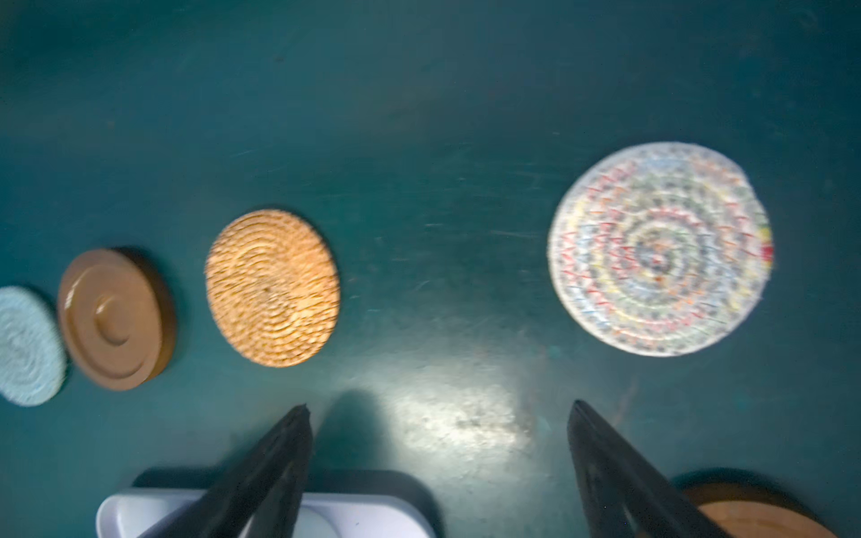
### Which way to the wooden coaster seen at (273, 290) from the tool tip, left or right?
left

### Give me the depth of the wooden coaster seen at (273, 290). I need it in inches. Just the number.
8.6

